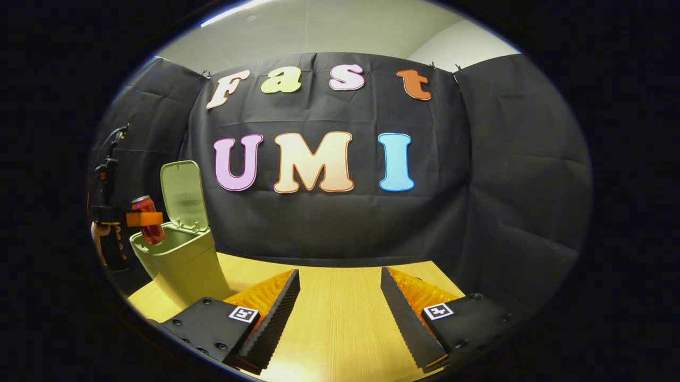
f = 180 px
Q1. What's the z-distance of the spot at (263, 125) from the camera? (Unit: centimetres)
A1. 73.4 centimetres

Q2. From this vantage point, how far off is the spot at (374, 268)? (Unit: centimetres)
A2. 72.4 centimetres

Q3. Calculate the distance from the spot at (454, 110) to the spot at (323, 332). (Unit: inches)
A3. 51.1 inches

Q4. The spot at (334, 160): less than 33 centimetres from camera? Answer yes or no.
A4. no

